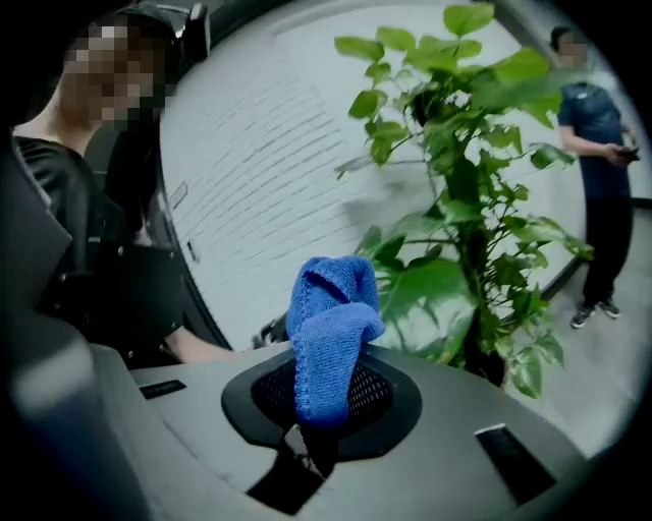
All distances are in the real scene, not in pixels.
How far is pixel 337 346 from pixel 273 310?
3.277 ft

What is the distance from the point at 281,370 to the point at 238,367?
0.021 m

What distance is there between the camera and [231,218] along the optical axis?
86.5 cm

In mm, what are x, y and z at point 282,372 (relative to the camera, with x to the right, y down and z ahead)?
(-21, 59, 67)

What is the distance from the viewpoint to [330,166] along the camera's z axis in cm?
69.4

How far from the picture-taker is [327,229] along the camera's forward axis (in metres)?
0.775

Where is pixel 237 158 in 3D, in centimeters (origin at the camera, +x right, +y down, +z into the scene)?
(-52.1, -61.5, 76.7)

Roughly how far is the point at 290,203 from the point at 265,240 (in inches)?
10.34

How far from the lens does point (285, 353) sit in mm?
76

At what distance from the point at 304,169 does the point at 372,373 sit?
0.845 metres

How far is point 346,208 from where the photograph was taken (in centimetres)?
73.1

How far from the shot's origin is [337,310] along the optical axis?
83mm

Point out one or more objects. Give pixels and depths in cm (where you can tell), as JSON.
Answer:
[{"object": "cloth", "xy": [329, 335], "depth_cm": 7.2}, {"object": "potted plant", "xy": [464, 183]}]

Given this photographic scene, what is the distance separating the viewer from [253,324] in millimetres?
1032

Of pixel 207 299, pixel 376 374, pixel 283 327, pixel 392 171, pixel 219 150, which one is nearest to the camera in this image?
pixel 376 374

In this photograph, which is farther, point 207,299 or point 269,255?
point 207,299

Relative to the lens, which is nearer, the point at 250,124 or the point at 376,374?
the point at 376,374

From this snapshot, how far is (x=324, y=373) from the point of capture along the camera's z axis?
6.8 centimetres
